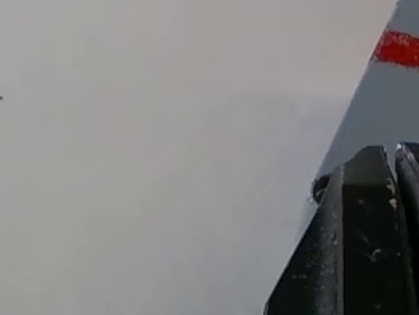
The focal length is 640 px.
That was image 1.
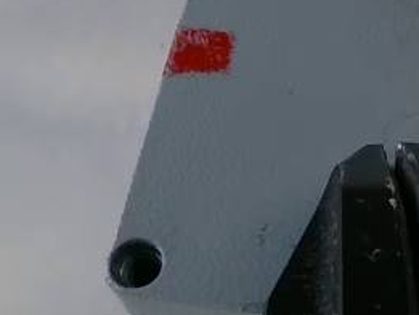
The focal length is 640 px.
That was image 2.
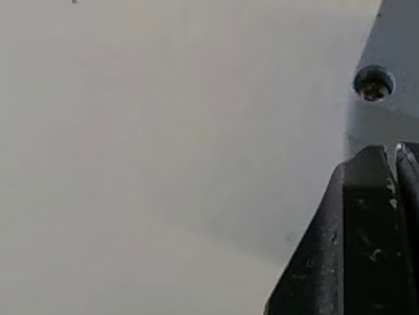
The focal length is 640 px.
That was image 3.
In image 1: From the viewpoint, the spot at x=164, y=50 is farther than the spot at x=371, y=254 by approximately 14.2 centimeters.
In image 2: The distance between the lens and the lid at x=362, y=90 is 10.6 centimeters.
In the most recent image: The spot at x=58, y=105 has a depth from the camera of 19.5 centimeters.
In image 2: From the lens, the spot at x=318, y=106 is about 10.5 centimeters away.
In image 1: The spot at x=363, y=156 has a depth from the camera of 9.1 centimeters.
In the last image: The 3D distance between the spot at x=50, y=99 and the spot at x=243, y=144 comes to 5.9 centimeters.
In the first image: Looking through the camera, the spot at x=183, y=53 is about 20.6 centimeters away.
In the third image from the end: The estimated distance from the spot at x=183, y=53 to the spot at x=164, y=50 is 0.6 centimeters.
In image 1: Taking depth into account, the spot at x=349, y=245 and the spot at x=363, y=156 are 2.7 centimeters apart.
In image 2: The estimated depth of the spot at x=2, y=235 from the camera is 16.4 centimeters.
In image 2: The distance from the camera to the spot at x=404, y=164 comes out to 9.4 centimeters.
